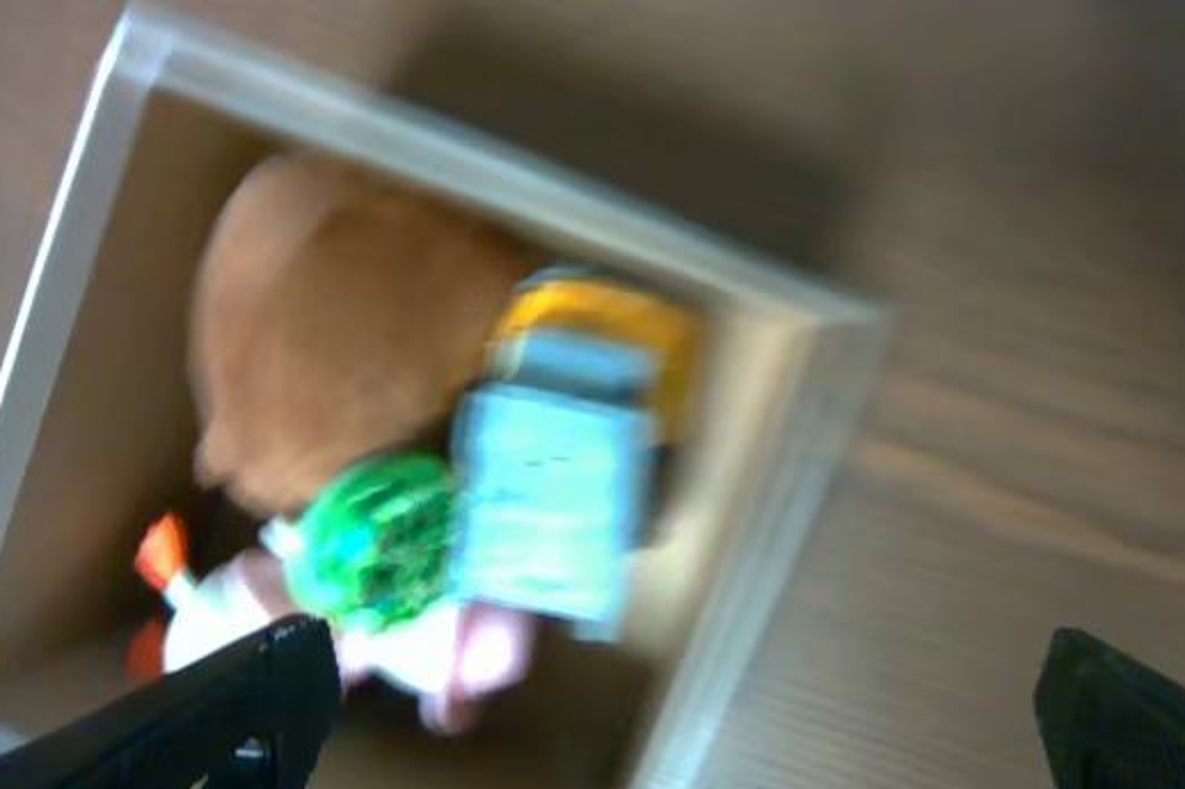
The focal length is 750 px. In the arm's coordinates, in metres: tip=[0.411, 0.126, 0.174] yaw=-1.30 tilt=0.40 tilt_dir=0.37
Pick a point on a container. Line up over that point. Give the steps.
Container: at (589, 751)
Where the gripper would land: (700, 488)
Offset right in the picture ≈ -0.043 m
Offset up in the picture ≈ -0.103 m
Picture right, in the arm's axes = (cos(yaw), sin(yaw)) = (cos(-1.30), sin(-1.30)) = (0.267, -0.964)
Picture up, in the arm's axes = (-sin(yaw), cos(yaw)) = (0.964, 0.267)
Move = offset right · picture right + offset up · picture up = -0.043 · (0.267, -0.964) + (-0.103) · (0.964, 0.267) = (-0.111, 0.014) m
Goal = tip + move = (0.411, 0.126) + (-0.111, 0.014) = (0.300, 0.140) m
Length of the move = √((-0.111)² + 0.014²) = 0.112 m
Lined up to begin with (within 0.02 m)? 0.112 ≥ 0.02, so no
